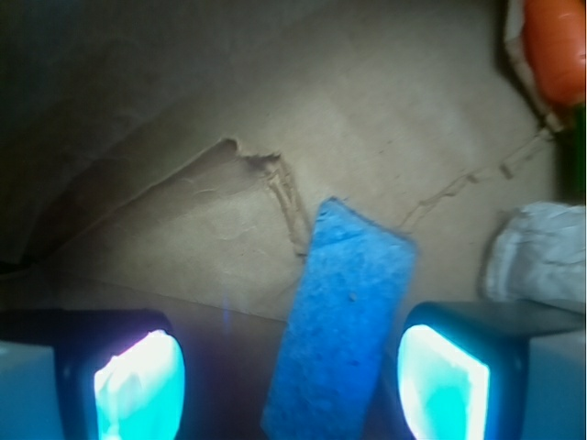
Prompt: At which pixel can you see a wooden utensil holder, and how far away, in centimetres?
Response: I can't find the wooden utensil holder in this picture.

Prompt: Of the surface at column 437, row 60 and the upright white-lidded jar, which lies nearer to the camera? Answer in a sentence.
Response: No upright white-lidded jar in view, so I can't say.

